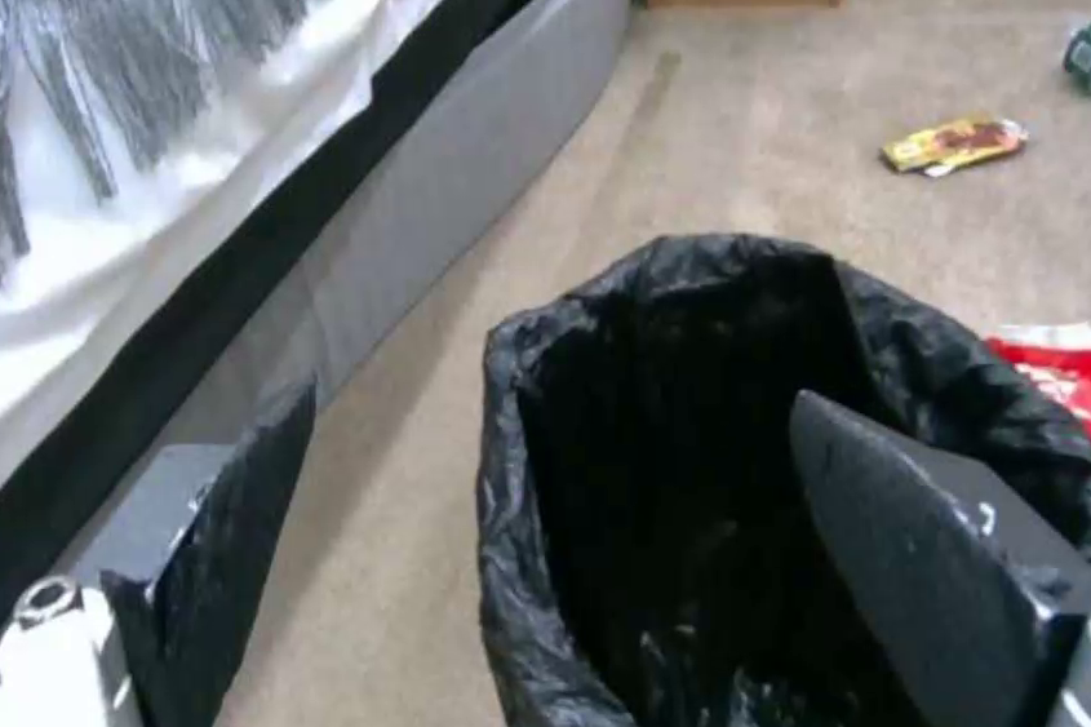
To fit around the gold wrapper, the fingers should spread 2.7 inches.
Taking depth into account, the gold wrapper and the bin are 30.3 inches apart.
